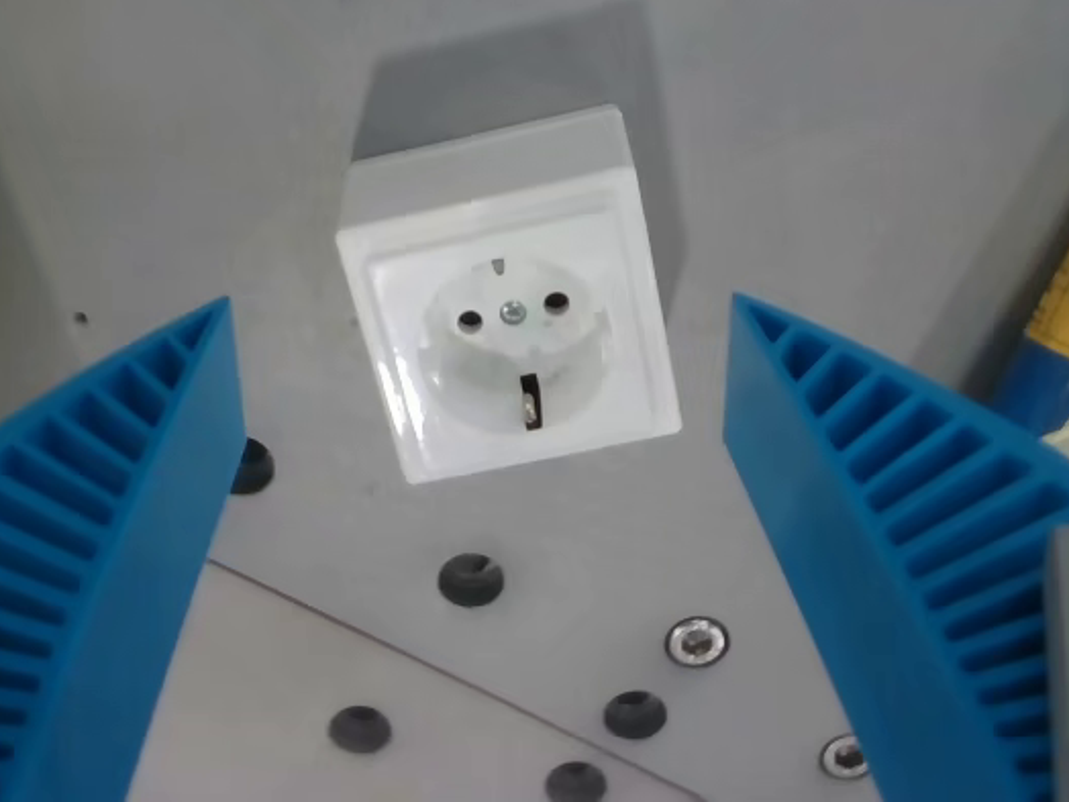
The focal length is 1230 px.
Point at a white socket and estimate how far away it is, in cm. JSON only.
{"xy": [496, 256], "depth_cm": 24.4}
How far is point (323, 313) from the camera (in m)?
0.303
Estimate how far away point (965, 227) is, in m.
0.292
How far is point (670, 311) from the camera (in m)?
0.301
